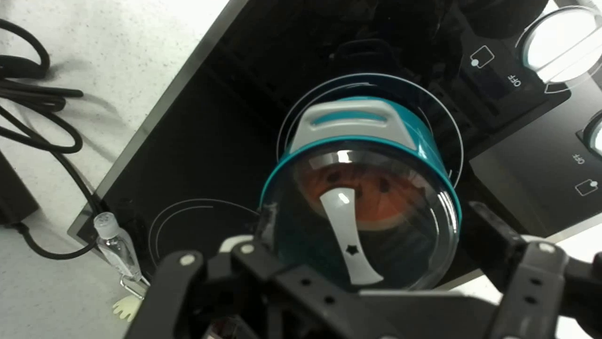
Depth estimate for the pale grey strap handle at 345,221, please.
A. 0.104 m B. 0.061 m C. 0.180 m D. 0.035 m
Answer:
C. 0.180 m
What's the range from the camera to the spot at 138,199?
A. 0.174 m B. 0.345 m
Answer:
B. 0.345 m
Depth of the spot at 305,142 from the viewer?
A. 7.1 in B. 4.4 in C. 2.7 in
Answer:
A. 7.1 in
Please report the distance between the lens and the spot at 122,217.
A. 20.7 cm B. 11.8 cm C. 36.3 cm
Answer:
C. 36.3 cm
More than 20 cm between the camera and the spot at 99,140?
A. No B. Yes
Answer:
B. Yes
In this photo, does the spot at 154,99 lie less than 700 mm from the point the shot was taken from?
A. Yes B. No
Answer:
A. Yes
